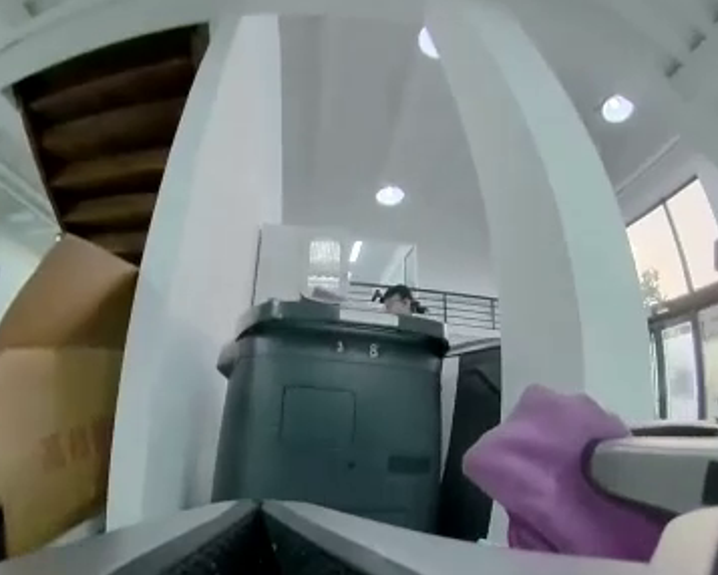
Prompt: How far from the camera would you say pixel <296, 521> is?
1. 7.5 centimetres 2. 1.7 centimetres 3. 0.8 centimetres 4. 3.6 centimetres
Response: 1

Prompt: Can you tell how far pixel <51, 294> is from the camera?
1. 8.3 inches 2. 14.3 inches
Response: 2

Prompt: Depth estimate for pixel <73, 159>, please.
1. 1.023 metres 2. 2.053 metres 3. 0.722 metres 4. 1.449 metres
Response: 4

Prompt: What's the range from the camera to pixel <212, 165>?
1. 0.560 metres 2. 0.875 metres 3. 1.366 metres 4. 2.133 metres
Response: 2

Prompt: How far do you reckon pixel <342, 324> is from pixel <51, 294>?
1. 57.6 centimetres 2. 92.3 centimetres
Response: 1

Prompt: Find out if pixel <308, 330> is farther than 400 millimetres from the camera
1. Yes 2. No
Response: 1

